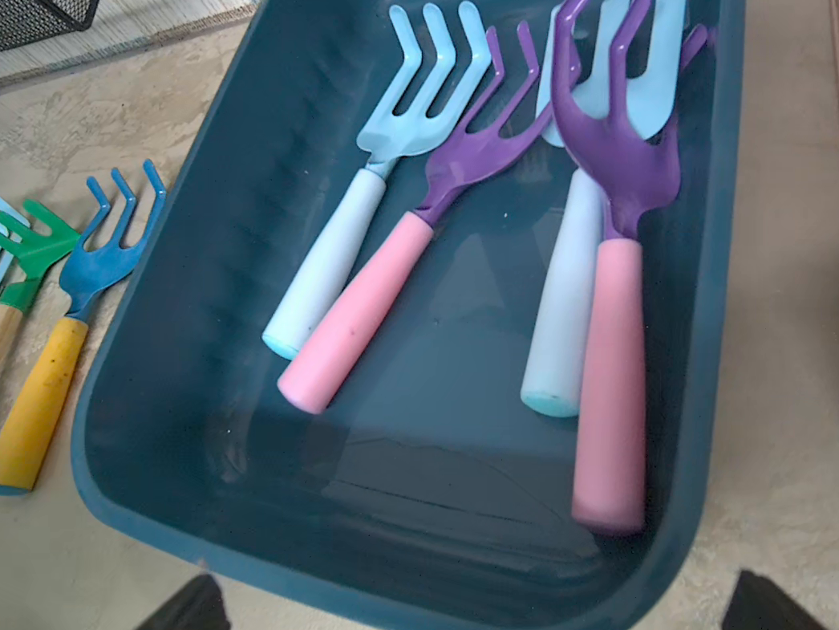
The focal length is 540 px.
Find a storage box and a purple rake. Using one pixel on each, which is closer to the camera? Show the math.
Storage box: at (150, 367), depth ≈ 24.8 cm
Purple rake: at (613, 367), depth ≈ 20.3 cm
Compare the depths: 20.3 < 24.8
Closer to the camera: purple rake
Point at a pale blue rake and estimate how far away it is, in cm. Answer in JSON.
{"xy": [559, 302], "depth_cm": 22.6}
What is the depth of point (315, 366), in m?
0.254
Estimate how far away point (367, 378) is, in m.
0.268
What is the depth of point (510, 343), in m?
0.251
